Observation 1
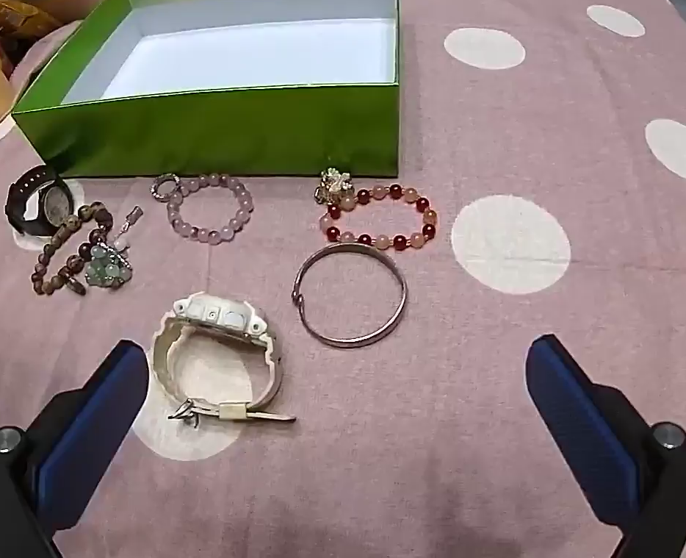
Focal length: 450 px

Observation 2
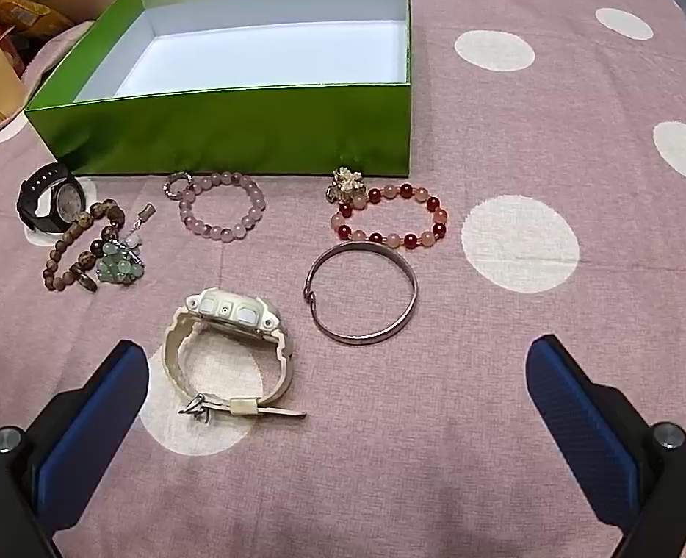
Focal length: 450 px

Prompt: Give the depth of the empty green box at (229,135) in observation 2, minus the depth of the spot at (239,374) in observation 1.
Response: 3.5cm.

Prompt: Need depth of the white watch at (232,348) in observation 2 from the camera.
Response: Around 23.7cm.

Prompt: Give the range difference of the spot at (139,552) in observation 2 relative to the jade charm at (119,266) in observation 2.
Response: Around -7.0cm.

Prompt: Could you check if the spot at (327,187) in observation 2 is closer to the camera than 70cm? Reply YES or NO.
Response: YES.

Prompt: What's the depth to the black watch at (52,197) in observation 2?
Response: Around 26.5cm.

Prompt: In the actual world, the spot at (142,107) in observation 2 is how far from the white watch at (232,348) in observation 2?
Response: Around 15.5cm.

